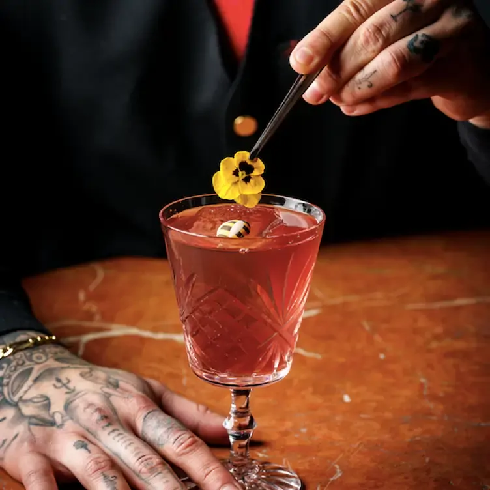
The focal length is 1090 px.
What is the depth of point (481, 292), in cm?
78.7
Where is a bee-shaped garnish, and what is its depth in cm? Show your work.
Location: (234, 229)
Endpoints: (216, 231), (249, 227)
Size in the image = √((249 − 216)² + (231 − 227)²) = 33 px
Real size ≈ 1.7 cm
Distance = focal length × real size / size in the image = 1090 × 1.7 / 33 = 56.2 cm
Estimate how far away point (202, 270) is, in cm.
53.9
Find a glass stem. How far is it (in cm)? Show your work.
Location: (240, 429)
Endpoints: (238, 472), (241, 389)
Size in the image = √((241 − 238)² + (472 − 389)²) = 83 px
Real size ≈ 4.3 cm
Distance = focal length × real size / size in the image = 1090 × 4.3 / 83 = 56.5 cm
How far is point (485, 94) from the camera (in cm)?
69.1
